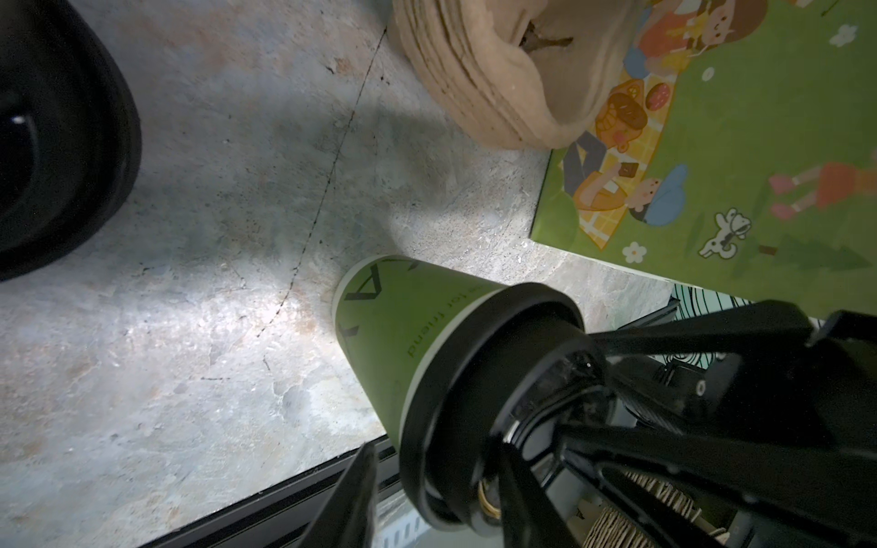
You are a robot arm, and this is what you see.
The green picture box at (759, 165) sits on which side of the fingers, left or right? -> right
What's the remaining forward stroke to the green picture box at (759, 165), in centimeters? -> 10.9
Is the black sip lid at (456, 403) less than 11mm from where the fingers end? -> No
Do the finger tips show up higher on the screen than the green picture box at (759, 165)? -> No
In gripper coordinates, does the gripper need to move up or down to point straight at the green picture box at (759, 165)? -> up
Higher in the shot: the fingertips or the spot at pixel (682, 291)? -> The spot at pixel (682, 291)
